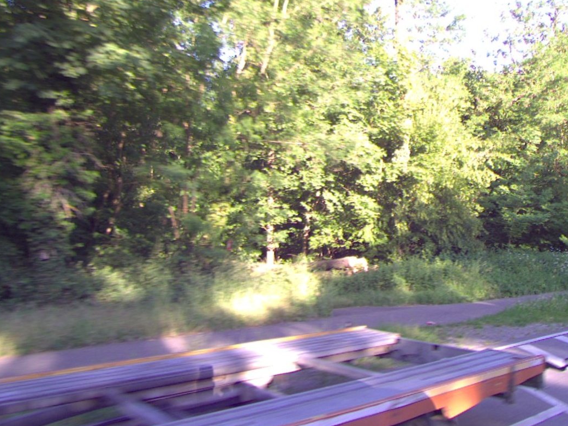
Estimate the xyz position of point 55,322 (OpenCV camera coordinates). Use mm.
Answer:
(-3385, 1575, 8144)

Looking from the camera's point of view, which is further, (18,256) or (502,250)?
(502,250)

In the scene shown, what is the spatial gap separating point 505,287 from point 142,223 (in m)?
11.4

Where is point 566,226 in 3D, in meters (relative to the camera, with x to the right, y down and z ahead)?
(11.18, 0.49, 20.99)

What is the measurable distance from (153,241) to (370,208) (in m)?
7.67

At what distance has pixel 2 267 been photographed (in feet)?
33.4

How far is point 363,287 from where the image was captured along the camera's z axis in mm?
15304

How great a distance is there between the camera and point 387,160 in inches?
887

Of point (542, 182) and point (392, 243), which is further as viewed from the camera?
point (542, 182)

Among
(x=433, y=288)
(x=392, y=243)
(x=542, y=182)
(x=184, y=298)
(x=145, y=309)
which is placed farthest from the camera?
(x=542, y=182)

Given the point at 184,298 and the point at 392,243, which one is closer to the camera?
the point at 184,298

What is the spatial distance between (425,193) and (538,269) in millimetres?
4586

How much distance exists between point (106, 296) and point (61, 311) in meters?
1.44

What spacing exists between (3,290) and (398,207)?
1383cm

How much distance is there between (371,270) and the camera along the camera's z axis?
52.1 ft

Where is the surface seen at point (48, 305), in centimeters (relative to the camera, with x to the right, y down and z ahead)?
(-401, 152, 935)

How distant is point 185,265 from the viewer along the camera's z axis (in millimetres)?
12643

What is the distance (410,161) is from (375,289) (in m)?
6.68

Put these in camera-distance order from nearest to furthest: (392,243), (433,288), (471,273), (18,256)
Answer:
1. (18,256)
2. (433,288)
3. (471,273)
4. (392,243)

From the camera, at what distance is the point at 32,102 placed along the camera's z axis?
33.2 feet

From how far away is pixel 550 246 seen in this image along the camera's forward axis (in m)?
22.2

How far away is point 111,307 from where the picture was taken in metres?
9.86

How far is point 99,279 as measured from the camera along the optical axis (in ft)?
36.9
